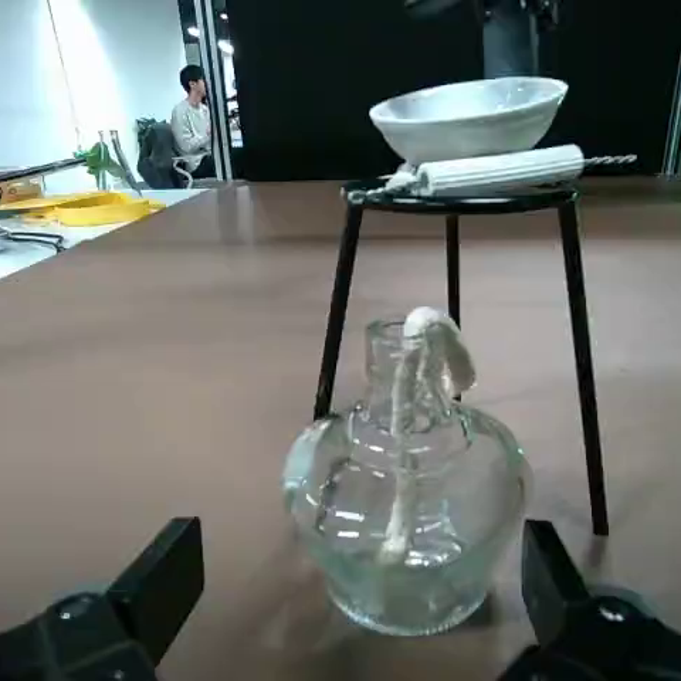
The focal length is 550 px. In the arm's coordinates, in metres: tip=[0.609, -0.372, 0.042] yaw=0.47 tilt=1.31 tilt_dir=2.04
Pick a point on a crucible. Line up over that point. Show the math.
Crucible: at (467, 126)
Going straight down, the gripper lands at: (366, 526)
Offset right in the image ≈ 0.033 m
Offset up in the image ≈ 0.054 m
Image right, in the arm's axes = (cos(yaw), sin(yaw)) = (cos(0.47), sin(0.47)) = (0.892, 0.453)
Image up, in the arm's axes = (-sin(yaw), cos(yaw)) = (-0.453, 0.892)
Move = offset right × image right + offset up × image up = 0.033 × (0.892, 0.453) + 0.054 × (-0.453, 0.892) = (0.005, 0.063) m
Target = tip + move = (0.609, -0.372) + (0.005, 0.063) = (0.614, -0.309) m
Distance to move = √(0.005² + 0.063²) = 0.063 m
Lined up already (within 0.02 m)? 0.063 ≥ 0.02, so no
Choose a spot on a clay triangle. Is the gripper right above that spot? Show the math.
Clay triangle: at (500, 170)
Going straight down, the gripper lands at: (366, 526)
Offset right in the image ≈ 0.043 m
Offset up in the image ≈ 0.054 m
Image right, in the arm's axes = (cos(yaw), sin(yaw)) = (cos(0.47), sin(0.47)) = (0.892, 0.453)
Image up, in the arm's axes = (-sin(yaw), cos(yaw)) = (-0.453, 0.892)
Move = offset right × image right + offset up × image up = 0.043 × (0.892, 0.453) + 0.054 × (-0.453, 0.892) = (0.014, 0.068) m
Target = tip + move = (0.609, -0.372) + (0.014, 0.068) = (0.623, -0.304) m
Distance to move = √(0.014² + 0.068²) = 0.069 m
Lined up (within 0.02 m)? 0.069 ≥ 0.02, so no
